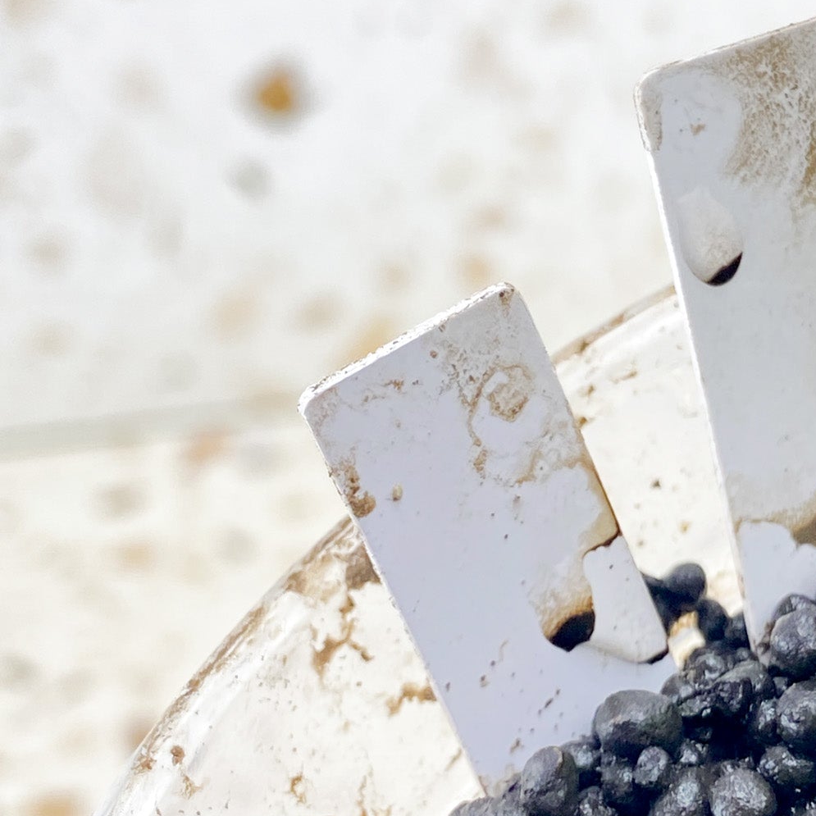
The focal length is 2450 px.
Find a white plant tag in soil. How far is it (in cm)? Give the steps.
Pixel: (795, 303)
Edges: (754, 40), (815, 585)
Size in pixels = sqrt((815 - 754)^2 + (585 - 40)^2) = 548 px
True size: about 4.6 cm
Distance from the camera = focal length * true size / size in pixels = 2450 * 4.6 / 548 = 20.6 cm
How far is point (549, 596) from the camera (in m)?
0.20
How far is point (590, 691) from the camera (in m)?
0.21
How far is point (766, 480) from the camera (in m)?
0.21
